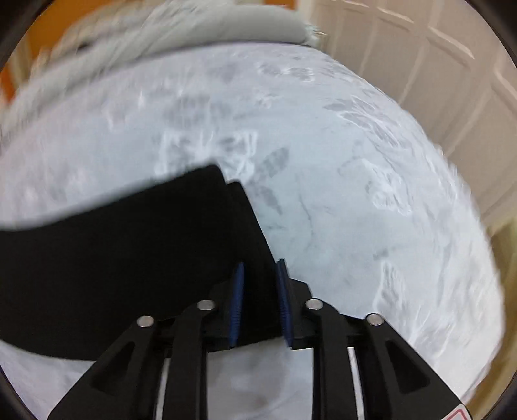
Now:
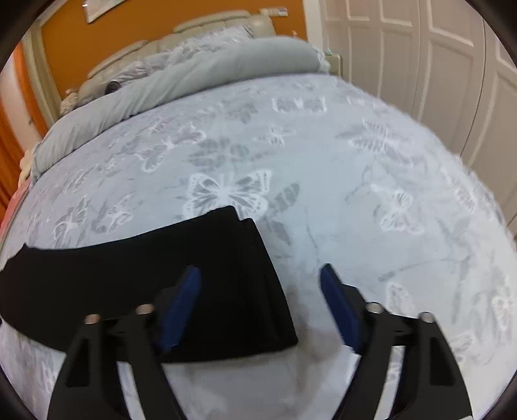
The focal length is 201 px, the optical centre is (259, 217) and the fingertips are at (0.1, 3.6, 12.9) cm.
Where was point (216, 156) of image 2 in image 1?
[194, 114]
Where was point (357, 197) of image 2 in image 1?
[349, 170]
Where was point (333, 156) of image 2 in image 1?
[322, 125]
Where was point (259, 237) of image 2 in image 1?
[249, 204]
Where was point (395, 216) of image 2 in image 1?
[386, 195]
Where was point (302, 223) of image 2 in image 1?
[294, 191]
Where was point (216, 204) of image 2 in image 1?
[194, 164]
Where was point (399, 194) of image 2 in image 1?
[389, 174]
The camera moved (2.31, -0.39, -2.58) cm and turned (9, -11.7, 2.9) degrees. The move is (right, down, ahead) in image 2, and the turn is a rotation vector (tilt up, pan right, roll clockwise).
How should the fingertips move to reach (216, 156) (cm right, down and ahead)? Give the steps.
Match in image 1: (194, 114)
Lens distortion: too large to triangulate
Depth ≈ 29.1 cm
Right of the camera ≈ -6.5 cm
Down from the camera ≈ -9.2 cm
Offset = (right, down, depth) - fingertips = (-6.5, -9.2, 29.1) - (0.1, 3.6, 12.9) = (-6.6, -12.8, 16.2) cm
Between the fingers? no
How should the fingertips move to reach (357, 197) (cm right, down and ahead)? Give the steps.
Match in image 1: (349, 170)
Lens distortion: small
With the camera's turn undone = (349, 170) rotated by (-9, 11.7, -2.9) degrees = (399, 193)
Disparity in x = 399 - 357 = 42 px
Pixels from centre = 399 - 259 = 140 px
Depth = (focal length · move right - pixels from centre · move ahead) / disparity = (201 · 2.31 - 140 · (-2.58)) / 42 = (464.31 - (-361.2)) / 42 = 825.51 / 42 = 19.7 cm
Right of the camera ≈ 10.6 cm
Down from the camera ≈ -2.1 cm
Offset = (right, down, depth) - fingertips = (10.6, -2.1, 19.7) - (0.1, 3.6, 12.9) = (10.5, -5.7, 6.8) cm
Between the fingers? no
